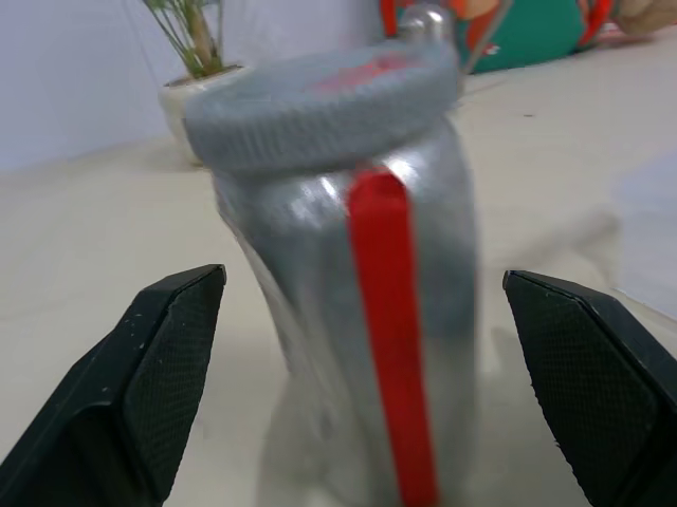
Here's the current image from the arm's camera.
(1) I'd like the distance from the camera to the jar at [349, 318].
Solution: about 7.5 centimeters
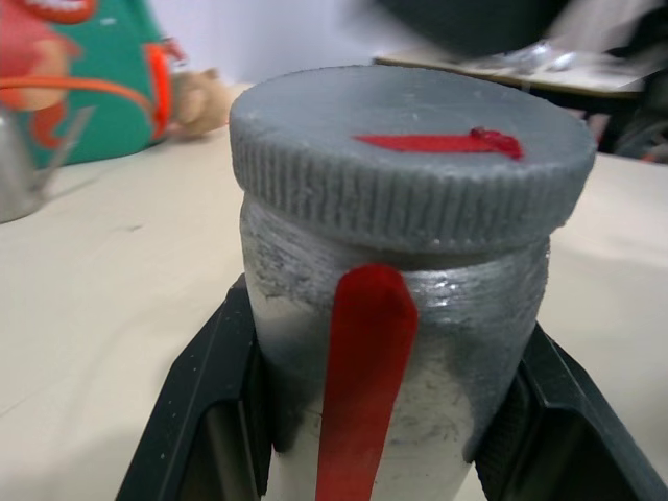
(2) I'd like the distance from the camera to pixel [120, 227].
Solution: about 34.6 centimeters
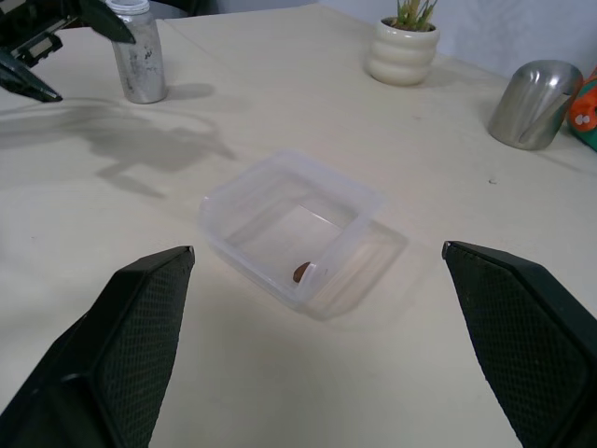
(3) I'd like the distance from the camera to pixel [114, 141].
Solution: about 40.0 centimeters
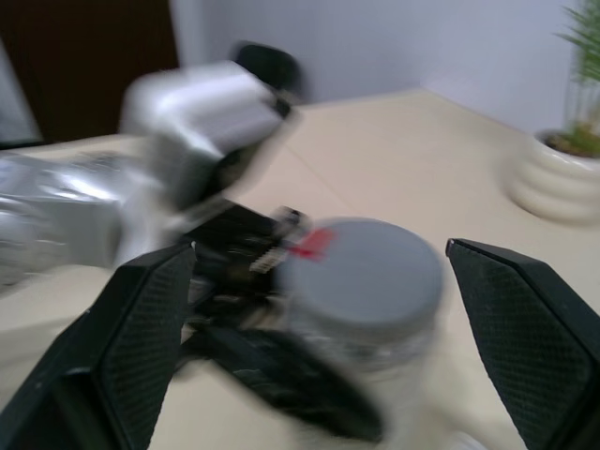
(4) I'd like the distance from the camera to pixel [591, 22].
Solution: about 36.4 centimeters
